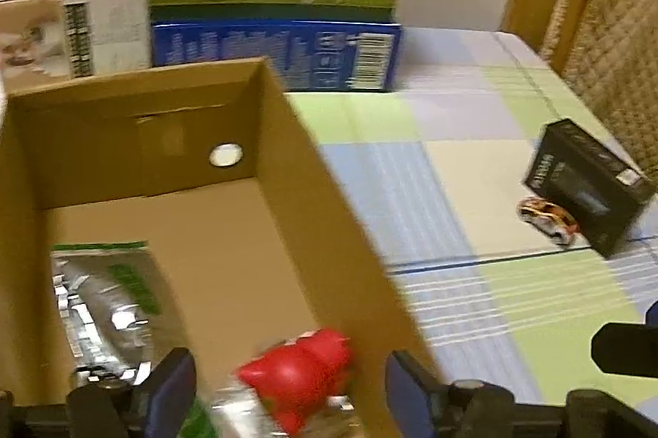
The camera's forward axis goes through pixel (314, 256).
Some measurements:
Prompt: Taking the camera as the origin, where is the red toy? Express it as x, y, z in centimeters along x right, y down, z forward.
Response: (0.3, 8.4, 30.0)

